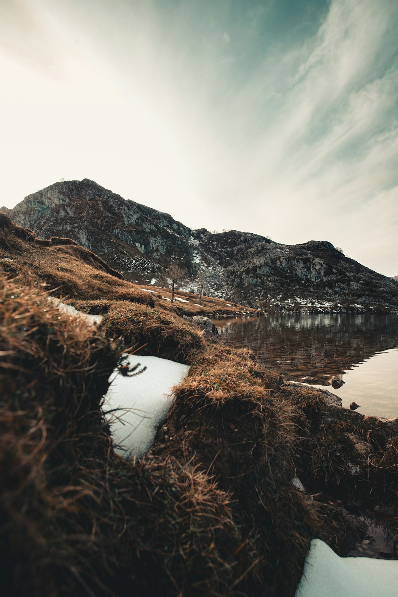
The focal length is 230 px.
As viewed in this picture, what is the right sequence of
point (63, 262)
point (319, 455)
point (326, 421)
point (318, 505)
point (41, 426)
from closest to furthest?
point (41, 426) < point (318, 505) < point (319, 455) < point (326, 421) < point (63, 262)

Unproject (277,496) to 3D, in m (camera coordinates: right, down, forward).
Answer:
(1.08, 2.73, 3.17)

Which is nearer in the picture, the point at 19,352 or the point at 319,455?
the point at 19,352

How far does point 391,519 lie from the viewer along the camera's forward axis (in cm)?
457

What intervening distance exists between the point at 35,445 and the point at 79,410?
877 mm

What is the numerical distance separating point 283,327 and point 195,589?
48731mm

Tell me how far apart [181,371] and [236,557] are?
134 inches

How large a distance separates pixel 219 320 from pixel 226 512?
58272mm

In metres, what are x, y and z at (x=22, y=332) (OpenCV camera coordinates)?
(-1.40, 0.27, 1.83)

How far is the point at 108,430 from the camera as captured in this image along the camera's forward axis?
2.59m

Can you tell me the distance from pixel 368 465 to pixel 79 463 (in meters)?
6.74

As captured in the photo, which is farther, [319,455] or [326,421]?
[326,421]

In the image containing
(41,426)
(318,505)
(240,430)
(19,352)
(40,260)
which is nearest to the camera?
(41,426)

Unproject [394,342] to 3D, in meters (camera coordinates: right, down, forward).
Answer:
(26.18, 5.91, 30.98)

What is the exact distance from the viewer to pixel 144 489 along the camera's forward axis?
228cm

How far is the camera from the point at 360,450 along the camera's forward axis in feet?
19.5

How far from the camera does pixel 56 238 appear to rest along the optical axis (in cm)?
2347

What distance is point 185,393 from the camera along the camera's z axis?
13.2 ft

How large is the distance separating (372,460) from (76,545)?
6.87 metres

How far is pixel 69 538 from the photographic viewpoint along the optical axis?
128 centimetres

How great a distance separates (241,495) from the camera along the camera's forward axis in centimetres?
306

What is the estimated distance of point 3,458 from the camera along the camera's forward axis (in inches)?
43.7

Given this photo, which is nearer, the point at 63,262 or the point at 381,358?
the point at 63,262
